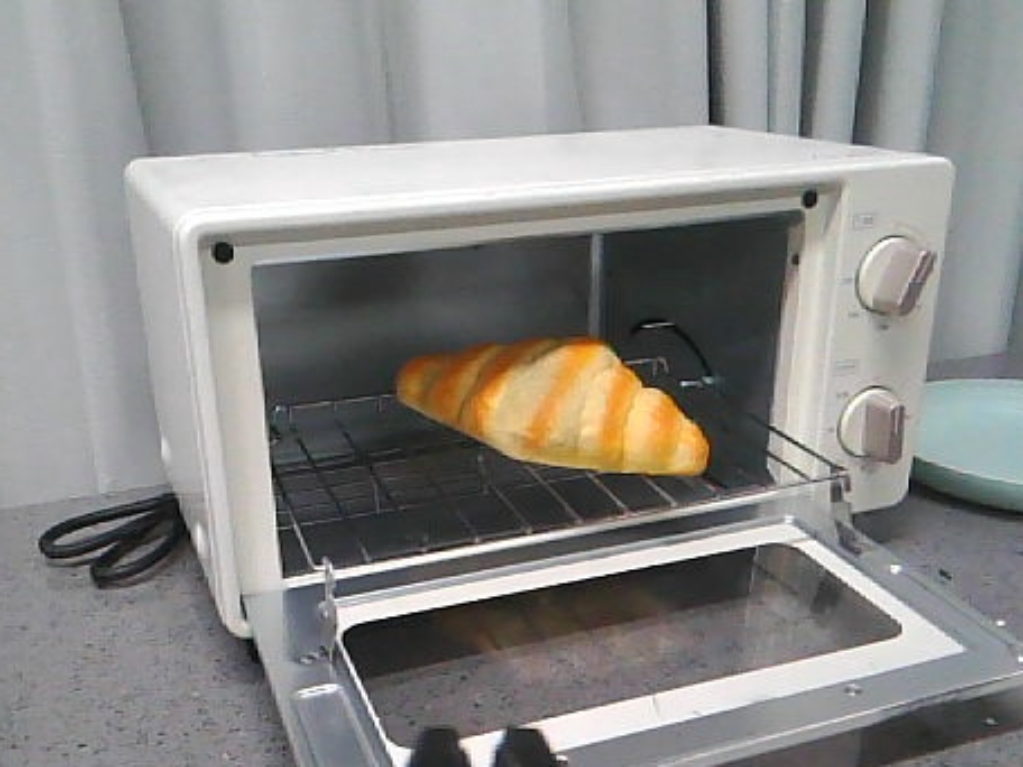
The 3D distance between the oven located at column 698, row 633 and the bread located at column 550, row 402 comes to 13 centimetres.
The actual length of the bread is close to 14 centimetres.
